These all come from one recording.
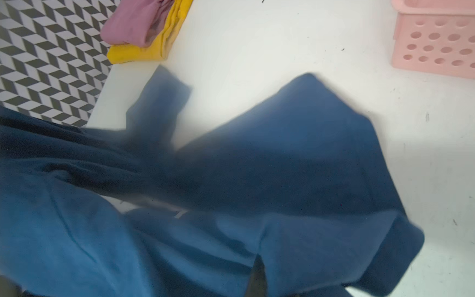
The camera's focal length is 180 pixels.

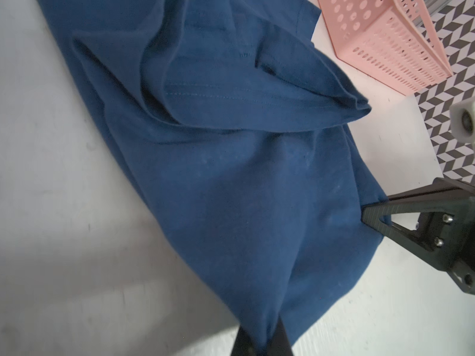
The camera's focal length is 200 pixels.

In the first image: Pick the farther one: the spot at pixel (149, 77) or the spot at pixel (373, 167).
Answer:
spot at pixel (149, 77)
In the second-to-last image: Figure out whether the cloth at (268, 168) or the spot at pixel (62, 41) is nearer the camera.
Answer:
cloth at (268, 168)
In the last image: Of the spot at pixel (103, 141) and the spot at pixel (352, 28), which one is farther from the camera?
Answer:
spot at pixel (352, 28)
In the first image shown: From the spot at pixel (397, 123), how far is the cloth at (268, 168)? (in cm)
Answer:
16.2
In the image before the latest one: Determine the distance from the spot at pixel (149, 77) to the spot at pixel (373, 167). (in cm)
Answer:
47.4
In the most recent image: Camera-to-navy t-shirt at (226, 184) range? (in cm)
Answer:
11.2
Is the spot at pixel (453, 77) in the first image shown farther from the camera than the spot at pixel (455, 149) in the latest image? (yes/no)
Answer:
no
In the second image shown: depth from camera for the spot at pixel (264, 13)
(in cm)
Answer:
19.8
